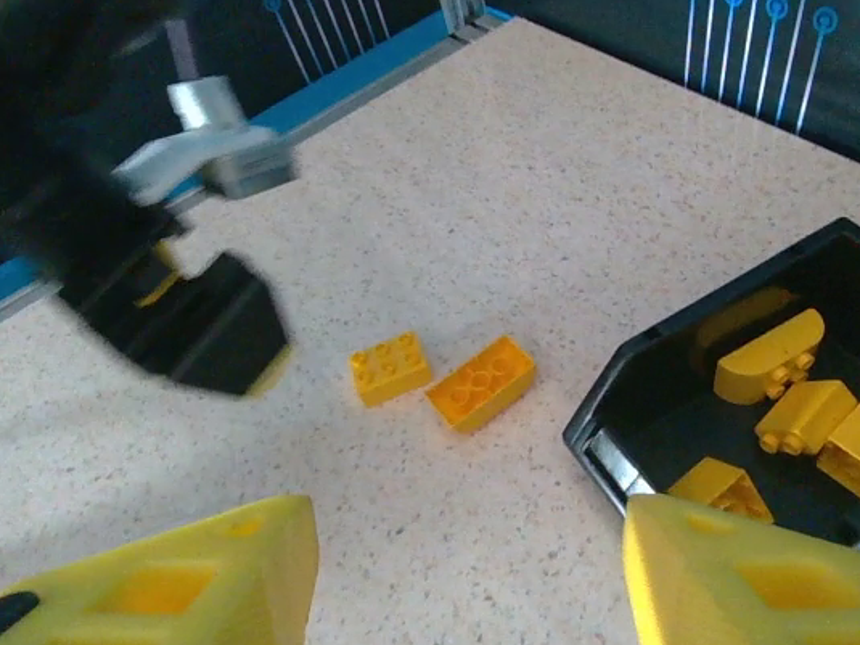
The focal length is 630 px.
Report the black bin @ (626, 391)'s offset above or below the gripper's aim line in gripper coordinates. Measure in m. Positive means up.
-0.113
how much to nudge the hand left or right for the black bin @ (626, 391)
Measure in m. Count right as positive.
+0.082
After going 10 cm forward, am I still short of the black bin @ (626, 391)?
Yes.
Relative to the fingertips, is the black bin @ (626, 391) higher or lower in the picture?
Higher.
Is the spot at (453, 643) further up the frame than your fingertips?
No.
